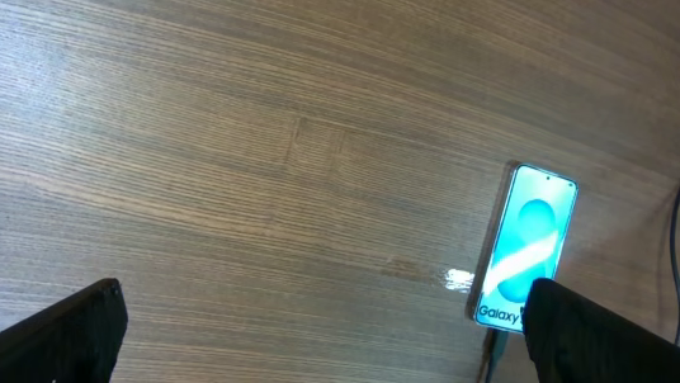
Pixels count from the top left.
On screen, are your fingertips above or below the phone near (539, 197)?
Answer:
The fingertips appear below the phone near (539, 197) in the image.
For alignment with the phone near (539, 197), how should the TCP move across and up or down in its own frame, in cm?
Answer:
Move the gripper 18.9 cm right and 12.2 cm down.
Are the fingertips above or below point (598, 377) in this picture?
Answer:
The fingertips appear above point (598, 377) in the picture.
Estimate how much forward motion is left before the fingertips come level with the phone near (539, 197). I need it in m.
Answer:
0.243 m or so.
